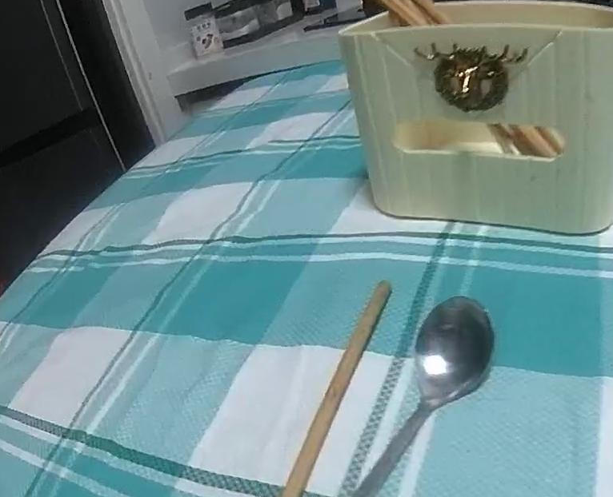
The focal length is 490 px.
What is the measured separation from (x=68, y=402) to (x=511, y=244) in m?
0.276

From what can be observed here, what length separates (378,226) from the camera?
31.1 centimetres

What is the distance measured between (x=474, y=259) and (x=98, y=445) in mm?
224

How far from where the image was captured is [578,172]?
23.5cm

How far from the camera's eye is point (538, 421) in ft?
0.543

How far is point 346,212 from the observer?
338 mm

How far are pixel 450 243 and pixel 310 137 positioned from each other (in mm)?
252

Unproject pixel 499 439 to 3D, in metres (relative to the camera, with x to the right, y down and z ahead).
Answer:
(0.072, 0.071, 0.164)

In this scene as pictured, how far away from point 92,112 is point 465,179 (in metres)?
0.886

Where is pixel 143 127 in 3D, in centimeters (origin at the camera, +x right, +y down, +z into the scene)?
(-31.4, -24.5, 89.6)

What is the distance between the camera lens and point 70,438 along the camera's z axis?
236 millimetres

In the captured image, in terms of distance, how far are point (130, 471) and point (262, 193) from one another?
25.0 cm

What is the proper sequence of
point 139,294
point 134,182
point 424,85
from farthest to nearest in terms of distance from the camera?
point 134,182 > point 139,294 > point 424,85

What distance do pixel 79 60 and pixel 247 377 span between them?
881 millimetres

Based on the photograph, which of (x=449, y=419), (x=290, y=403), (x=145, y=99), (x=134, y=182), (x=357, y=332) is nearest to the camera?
(x=449, y=419)

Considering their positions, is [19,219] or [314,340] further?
[19,219]

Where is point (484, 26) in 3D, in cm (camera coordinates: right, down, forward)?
(8.0, -11.6, 21.8)

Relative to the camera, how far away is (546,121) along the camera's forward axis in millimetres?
230

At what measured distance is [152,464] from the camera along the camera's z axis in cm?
20.4

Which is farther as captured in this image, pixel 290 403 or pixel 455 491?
pixel 290 403

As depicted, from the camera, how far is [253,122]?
59.6 cm

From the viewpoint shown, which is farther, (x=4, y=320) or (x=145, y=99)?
(x=145, y=99)

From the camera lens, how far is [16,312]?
15.51 inches
